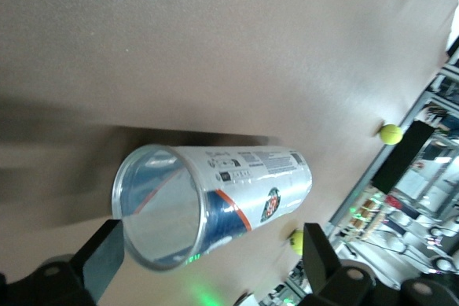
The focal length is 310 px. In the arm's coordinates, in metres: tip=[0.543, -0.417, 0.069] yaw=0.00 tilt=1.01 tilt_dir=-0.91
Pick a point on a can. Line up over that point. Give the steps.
Can: at (184, 200)
Going straight down, the gripper lands at: (199, 224)
Error right in the picture ≈ 0.009 m (measured in the arm's xy plane; from this camera angle, the point appears left of the landing spot)
Error up in the picture ≈ -0.025 m (measured in the arm's xy plane; from this camera angle, the point appears above the landing spot)
Picture right, in the arm's axes = (cos(yaw), sin(yaw)) = (cos(0.00), sin(0.00)) = (1.000, 0.000)
Picture up, in the arm's axes = (-sin(yaw), cos(yaw)) = (0.000, 1.000)
Move = error right * picture right + error up * picture up = 0.009 * (1.000, 0.000) + (-0.025) * (0.000, 1.000) = (0.009, -0.025) m
Target = tip + move = (0.543, -0.417) + (0.009, -0.025) = (0.552, -0.442) m
Distance to move = sqrt(0.009^2 + (-0.025)^2) = 0.027 m
Lined up before moving (within 0.02 m)? 0.027 >= 0.02, so no
